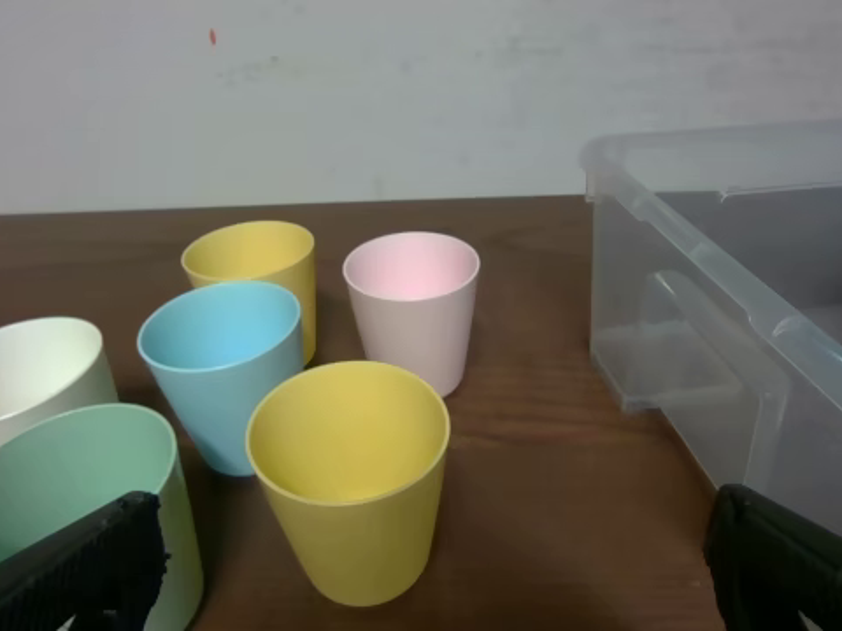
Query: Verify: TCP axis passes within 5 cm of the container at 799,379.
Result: No
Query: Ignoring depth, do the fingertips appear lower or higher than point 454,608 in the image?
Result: The fingertips are higher in the image.
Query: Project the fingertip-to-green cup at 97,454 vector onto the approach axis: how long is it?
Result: Around 11.3 cm forward.
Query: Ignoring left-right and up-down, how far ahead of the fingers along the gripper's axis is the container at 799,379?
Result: Roughly 7.2 cm ahead of the tips.
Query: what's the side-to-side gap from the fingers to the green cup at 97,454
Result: Something like 13.3 cm left.
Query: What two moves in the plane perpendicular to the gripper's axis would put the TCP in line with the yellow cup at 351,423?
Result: Go 3.1 cm left and 8.1 cm down.
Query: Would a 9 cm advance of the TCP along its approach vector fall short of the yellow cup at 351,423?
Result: Yes
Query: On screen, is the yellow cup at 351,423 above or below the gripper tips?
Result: The yellow cup at 351,423 appears above the gripper tips in the photo.
